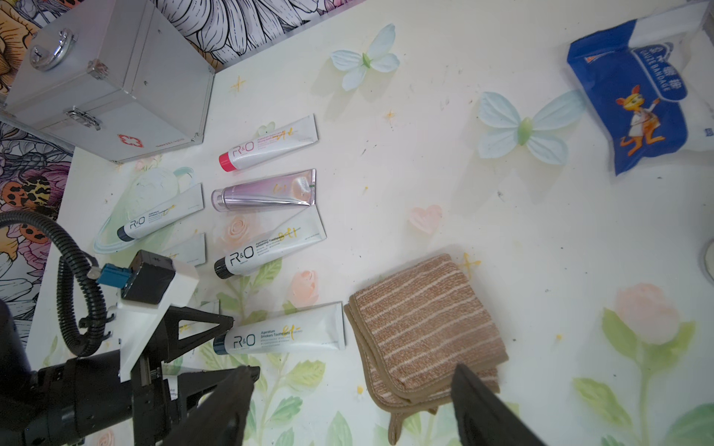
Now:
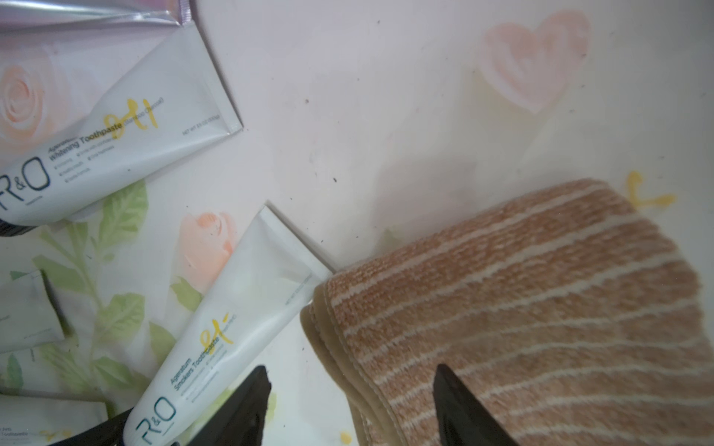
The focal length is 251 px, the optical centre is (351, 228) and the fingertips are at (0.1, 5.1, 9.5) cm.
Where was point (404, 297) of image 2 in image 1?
[383, 294]
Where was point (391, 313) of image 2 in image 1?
[378, 301]
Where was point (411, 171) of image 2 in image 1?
[388, 253]
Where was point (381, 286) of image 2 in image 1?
[374, 290]
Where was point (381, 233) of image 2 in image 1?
[377, 275]
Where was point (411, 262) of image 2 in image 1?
[385, 281]
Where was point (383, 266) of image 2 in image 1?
[376, 284]
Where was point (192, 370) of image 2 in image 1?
[272, 335]
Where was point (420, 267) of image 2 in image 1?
[388, 282]
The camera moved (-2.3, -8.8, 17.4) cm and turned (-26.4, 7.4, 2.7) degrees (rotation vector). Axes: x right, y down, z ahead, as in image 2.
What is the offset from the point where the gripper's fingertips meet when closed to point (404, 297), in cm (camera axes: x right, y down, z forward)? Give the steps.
Match in image 1: (383, 294)
Lens distortion: small
Without the rotation = (383, 294) rotated by (26.4, -7.4, -2.7) degrees = (350, 175)
Shift in y = 175 - 297 = -122 px
Pixels from centre = 175 - 228 = -53 px
Depth = (focal length * move down - pixels from centre * move ahead) / shift = (251 * (-8.8) - (-53) * 17.4) / (-122) = (-2208.8 - (-922.2)) / (-122) = -1286.6 / (-122) = 10.5 cm
Right of the camera ~ 2.2 cm
Down from the camera ~ 2.7 cm
From the fingertips = (right, down, depth) - fingertips = (2.2, 2.7, 10.5) - (0.1, 5.1, 9.5) = (2.1, -2.4, 1.0) cm
Would closing now pinch that exact spot? no
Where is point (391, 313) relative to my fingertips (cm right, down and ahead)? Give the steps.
Match in image 1: (378, 301)
Lens distortion: small
Without the rotation = (378, 301) rotated by (26.4, -7.4, -2.7) degrees = (345, 182)
Shift in y = 182 - 313 = -131 px
Pixels from centre = 182 - 228 = -46 px
Depth = (focal length * move down - pixels from centre * move ahead) / shift = (251 * (-8.8) - (-46) * 17.4) / (-131) = (-2208.8 - (-800.4)) / (-131) = -1408.4 / (-131) = 10.8 cm
Right of the camera ~ 1.7 cm
Down from the camera ~ 3.4 cm
From the fingertips = (right, down, depth) - fingertips = (1.7, 3.4, 10.8) - (0.1, 5.1, 9.5) = (1.6, -1.7, 1.3) cm
Would closing now pinch that exact spot? no
